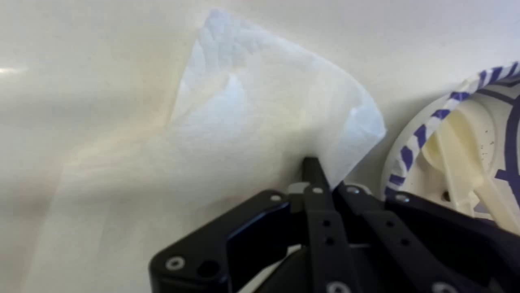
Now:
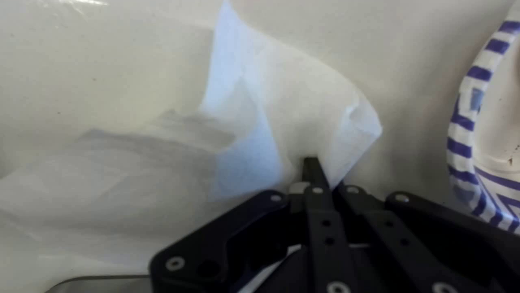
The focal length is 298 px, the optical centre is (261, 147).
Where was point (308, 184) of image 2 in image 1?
on the gripper
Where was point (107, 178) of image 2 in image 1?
out of view
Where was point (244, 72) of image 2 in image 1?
hidden
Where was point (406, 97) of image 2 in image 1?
hidden
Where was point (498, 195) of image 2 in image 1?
hidden
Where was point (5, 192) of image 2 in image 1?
out of view
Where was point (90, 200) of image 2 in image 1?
out of view
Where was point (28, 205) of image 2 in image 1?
out of view
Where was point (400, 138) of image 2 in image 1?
hidden
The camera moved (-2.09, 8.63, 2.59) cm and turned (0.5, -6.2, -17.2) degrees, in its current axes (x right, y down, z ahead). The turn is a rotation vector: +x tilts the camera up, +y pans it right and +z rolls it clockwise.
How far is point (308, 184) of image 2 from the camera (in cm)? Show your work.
Match in image 1: it moves with the camera, so can't triangulate
Depth ~ 13.7 cm
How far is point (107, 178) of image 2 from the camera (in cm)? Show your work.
Match in image 1: out of view, so can't triangulate
Depth ~ 15.9 cm
